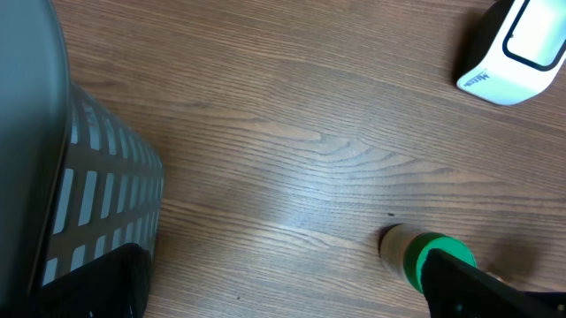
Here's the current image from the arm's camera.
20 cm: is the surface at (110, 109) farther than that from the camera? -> Yes
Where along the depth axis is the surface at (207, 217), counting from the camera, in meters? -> Around 0.345 m.
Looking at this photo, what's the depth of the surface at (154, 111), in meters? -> The surface at (154, 111) sits about 0.348 m away.
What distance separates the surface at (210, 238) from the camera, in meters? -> Maybe 0.344 m.
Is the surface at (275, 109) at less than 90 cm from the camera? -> Yes
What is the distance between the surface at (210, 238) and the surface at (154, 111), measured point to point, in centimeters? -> Roughly 16.8 cm in a straight line.
